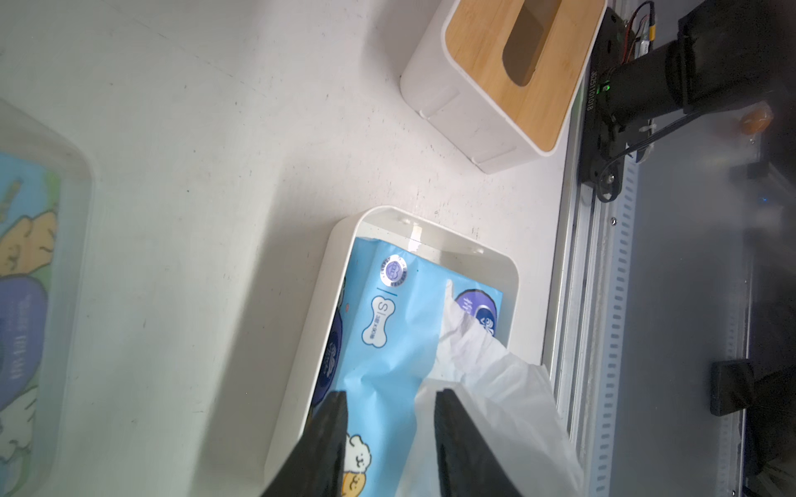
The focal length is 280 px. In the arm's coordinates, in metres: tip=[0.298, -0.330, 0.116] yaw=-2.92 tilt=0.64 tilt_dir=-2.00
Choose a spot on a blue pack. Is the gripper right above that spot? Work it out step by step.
Blue pack: pixel (387, 327)
Where the gripper would land: (357, 359)
Error right in the picture ≈ 0.016 m
Error up in the picture ≈ 0.013 m
Picture right, in the arm's axes = (cos(yaw), sin(yaw)) = (cos(-2.92), sin(-2.92)) = (-0.976, -0.220)
Picture up, in the arm's axes = (-sin(yaw), cos(yaw)) = (0.220, -0.976)
Move = error right × picture right + error up × picture up = 0.016 × (-0.976, -0.220) + 0.013 × (0.220, -0.976) = (-0.013, -0.016) m
Target = tip + move = (0.298, -0.330) + (-0.013, -0.016) = (0.285, -0.346) m
Length of the move = √((-0.013)² + (-0.016)²) = 0.021 m
Lined up (within 0.02 m)? 0.021 ≥ 0.02, so no
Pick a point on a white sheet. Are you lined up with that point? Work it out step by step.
White sheet: pixel (483, 365)
Where the gripper would land: (357, 359)
Error right in the picture ≈ 0.070 m
Error up in the picture ≈ -0.012 m
Picture right, in the arm's axes = (cos(yaw), sin(yaw)) = (cos(-2.92), sin(-2.92)) = (-0.976, -0.220)
Picture up, in the arm's axes = (-sin(yaw), cos(yaw)) = (0.220, -0.976)
Move = error right × picture right + error up × picture up = 0.070 × (-0.976, -0.220) + (-0.012) × (0.220, -0.976) = (-0.071, -0.004) m
Target = tip + move = (0.298, -0.330) + (-0.071, -0.004) = (0.227, -0.334) m
Length of the move = √((-0.071)² + (-0.004)²) = 0.071 m
Lined up (within 0.02 m)? 0.071 ≥ 0.02, so no
